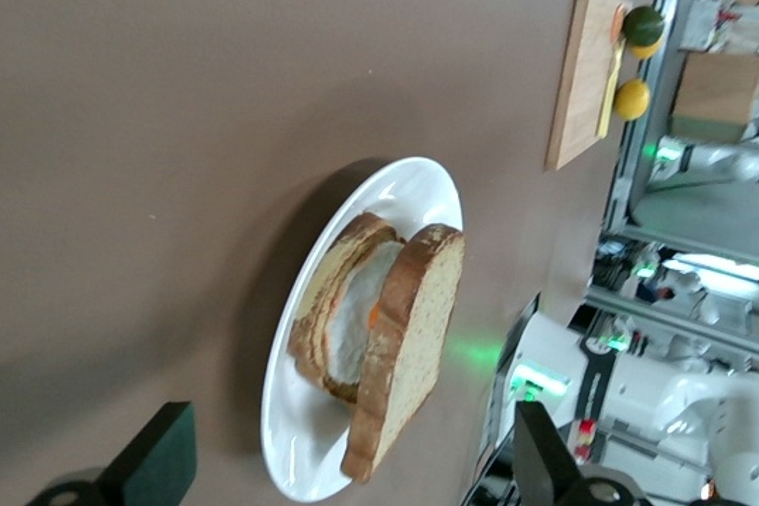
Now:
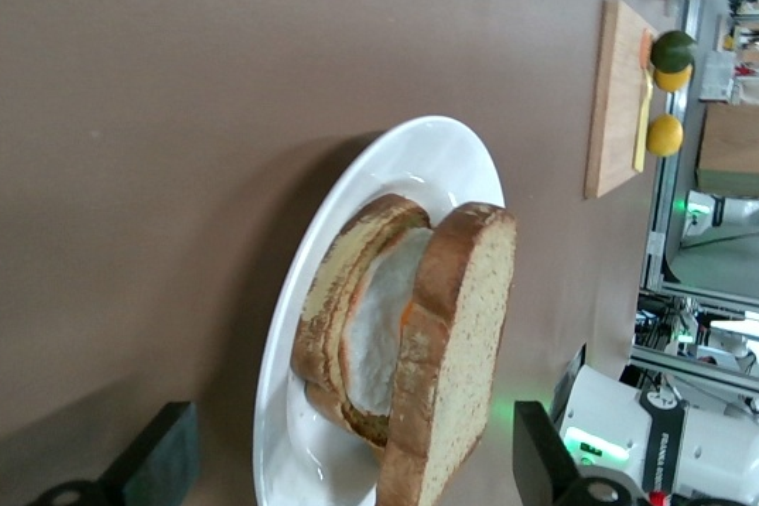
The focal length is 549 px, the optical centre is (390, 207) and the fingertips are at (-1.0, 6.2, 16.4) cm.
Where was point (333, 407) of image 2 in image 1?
[316, 379]
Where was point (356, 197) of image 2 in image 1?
[339, 228]
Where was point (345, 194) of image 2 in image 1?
[330, 234]
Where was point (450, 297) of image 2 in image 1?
[405, 311]
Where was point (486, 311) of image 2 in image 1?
[436, 308]
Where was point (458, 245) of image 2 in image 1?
[413, 272]
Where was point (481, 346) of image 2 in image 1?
[431, 333]
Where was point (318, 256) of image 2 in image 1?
[309, 278]
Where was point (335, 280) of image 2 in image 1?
[320, 290]
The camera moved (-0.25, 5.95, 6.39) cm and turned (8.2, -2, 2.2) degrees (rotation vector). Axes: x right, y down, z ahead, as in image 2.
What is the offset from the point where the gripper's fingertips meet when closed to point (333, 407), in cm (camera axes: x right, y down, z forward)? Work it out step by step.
Match in image 1: (316, 379)
Lens distortion: small
Corrected for the turn = (316, 379) rotated by (-8.2, 2, -2.2) degrees = (340, 472)
Parallax in y = 472 - 407 = 65 px
Pixels from centre = 472 - 207 = 265 px
Depth = (focal length · move down - pixels from centre · move ahead) / parallax = (549 · 5.95 - 265 · 6.39) / 65 = (3266.55 - 1693.35) / 65 = 1573.2 / 65 = 24.2 cm
Right of the camera = (x - centre x) · depth / focal length = (333 - 390) · 24.2 / 549 = -2.5 cm
Down from the camera = (y - centre y) · depth / focal length = (407 - 207) · 24.2 / 549 = 8.8 cm
Offset = (right, down, depth) - fingertips = (-2.5, 8.8, 24.2) - (-1.0, 6.2, 16.4) = (-1.5, 2.6, 7.8) cm
Between the fingers? no
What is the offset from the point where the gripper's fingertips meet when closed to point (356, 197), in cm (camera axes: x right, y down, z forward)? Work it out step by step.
Match in image 1: (339, 228)
Lens distortion: small
Corrected for the turn = (339, 228) rotated by (-8.2, 2, -2.2) degrees = (360, 309)
Parallax in y = 309 - 197 = 112 px
Pixels from centre = 309 - 207 = 102 px
Depth = (focal length · move down - pixels from centre · move ahead) / parallax = (549 · 5.95 - 102 · 6.39) / 112 = (3266.55 - 651.78) / 112 = 2614.77 / 112 = 23.3 cm
Right of the camera = (x - centre x) · depth / focal length = (356 - 390) · 23.3 / 549 = -1.4 cm
Down from the camera = (y - centre y) · depth / focal length = (197 - 207) · 23.3 / 549 = -0.4 cm
Offset = (right, down, depth) - fingertips = (-1.4, -0.4, 23.3) - (-1.0, 6.2, 16.4) = (-0.4, -6.6, 6.9) cm
Between the fingers? no
